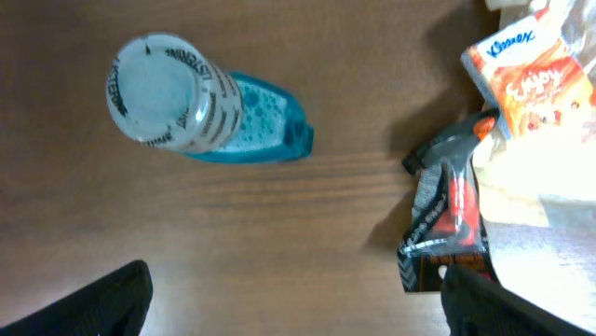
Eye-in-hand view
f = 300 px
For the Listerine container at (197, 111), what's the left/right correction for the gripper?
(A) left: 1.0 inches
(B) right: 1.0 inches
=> A
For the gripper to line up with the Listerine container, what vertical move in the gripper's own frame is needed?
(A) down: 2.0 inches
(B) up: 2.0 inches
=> B
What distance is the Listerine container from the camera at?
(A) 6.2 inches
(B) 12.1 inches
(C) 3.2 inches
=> C
